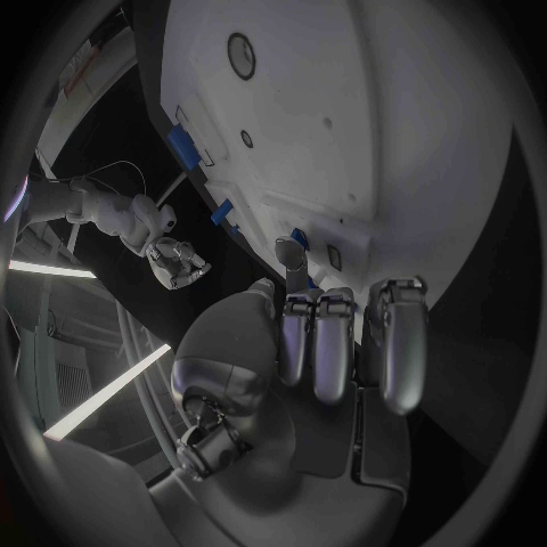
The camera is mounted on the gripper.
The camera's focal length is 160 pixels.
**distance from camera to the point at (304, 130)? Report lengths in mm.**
60 millimetres

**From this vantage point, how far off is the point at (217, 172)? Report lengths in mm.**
217 millimetres

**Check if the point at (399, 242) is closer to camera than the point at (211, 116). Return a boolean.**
true

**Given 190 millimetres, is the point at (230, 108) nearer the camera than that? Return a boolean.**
true

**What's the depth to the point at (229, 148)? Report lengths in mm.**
139 millimetres

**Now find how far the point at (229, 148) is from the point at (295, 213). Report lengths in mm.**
96 millimetres

